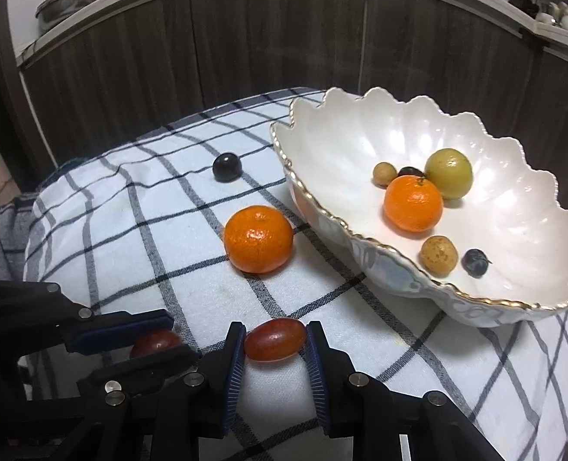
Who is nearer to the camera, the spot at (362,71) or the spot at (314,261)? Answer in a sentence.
The spot at (314,261) is closer to the camera.

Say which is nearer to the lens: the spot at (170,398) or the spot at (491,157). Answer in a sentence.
The spot at (170,398) is closest.

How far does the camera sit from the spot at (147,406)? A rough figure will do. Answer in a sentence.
Its depth is about 60 mm.

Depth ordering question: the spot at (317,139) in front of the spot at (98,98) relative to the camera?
yes

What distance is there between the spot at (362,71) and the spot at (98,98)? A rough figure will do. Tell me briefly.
Somewhere around 772 mm.

